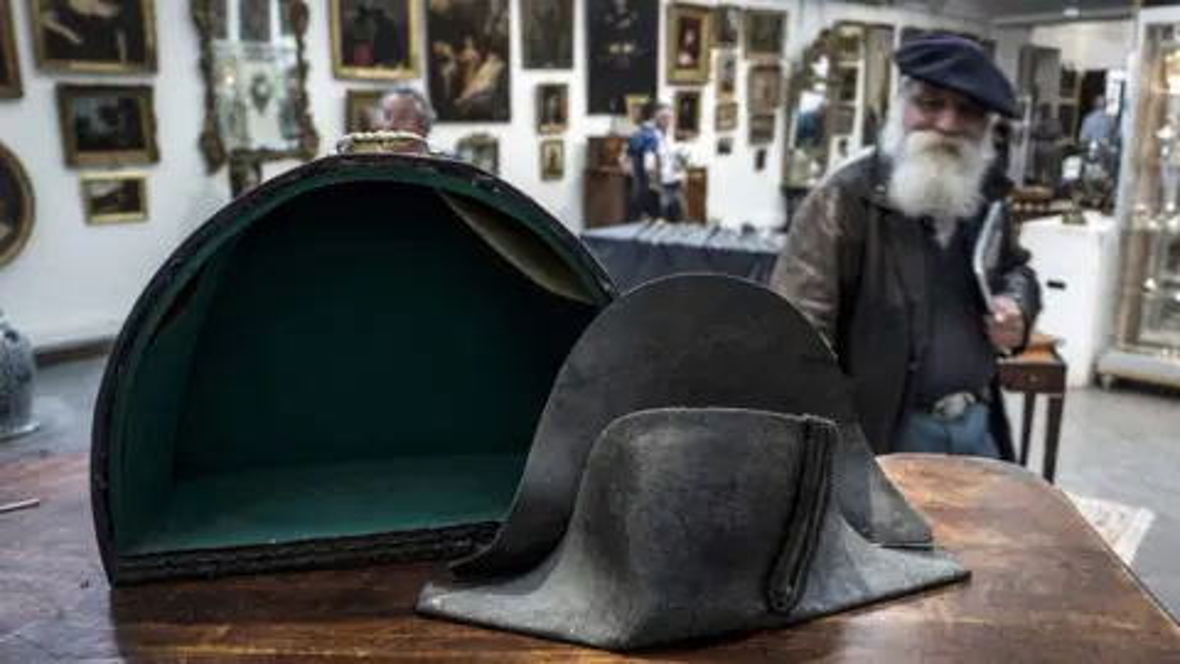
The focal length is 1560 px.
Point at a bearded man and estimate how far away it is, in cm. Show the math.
Pixel: (920, 259)
Opposite edges: (915, 451), (930, 38)
Apparent size = sqrt((930 - 915)^2 + (451 - 38)^2) = 413 px
Physical size: about 92.9 cm
Distance = focal length * physical size / apparent size = 1560 * 92.9 / 413 = 350.9 cm
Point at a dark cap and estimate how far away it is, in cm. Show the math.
Pixel: (957, 70)
Opposite edges: (900, 47), (1014, 97)
Apparent size = sqrt((1014 - 900)^2 + (97 - 47)^2) = 124 px
Physical size: about 26.8 cm
Distance = focal length * physical size / apparent size = 1560 * 26.8 / 124 = 337.2 cm
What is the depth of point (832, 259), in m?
3.490
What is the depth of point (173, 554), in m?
2.243
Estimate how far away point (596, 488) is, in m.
2.125
